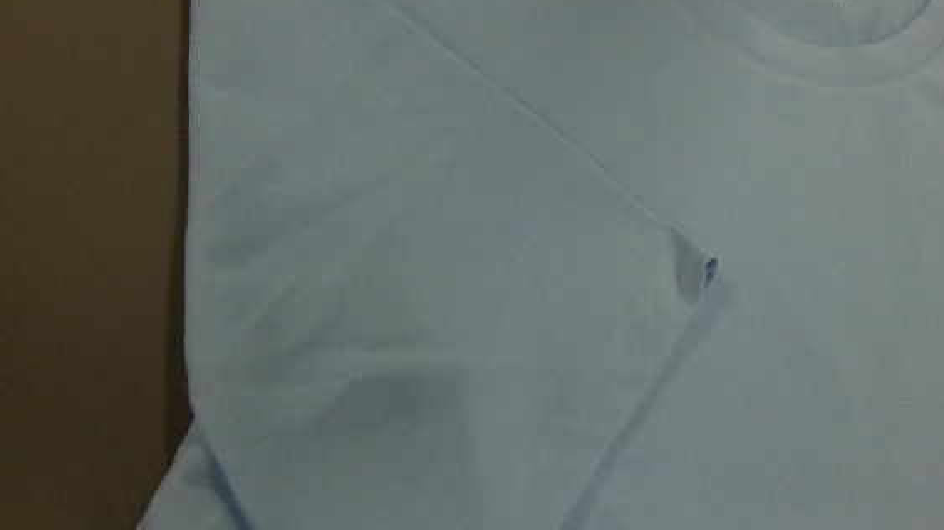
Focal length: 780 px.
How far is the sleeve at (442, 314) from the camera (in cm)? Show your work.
Real size ~ 16.5 cm
Edge pixels: (186, 268), (668, 355)
Size in pixels = sqrt((668 - 186)**2 + (355 - 268)**2) = 490 px
Distance = focal length * real size / size in pixels = 780 * 16.5 / 490 = 26.3 cm
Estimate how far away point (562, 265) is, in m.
0.274
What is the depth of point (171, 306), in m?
0.240
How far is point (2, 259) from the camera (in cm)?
23.7
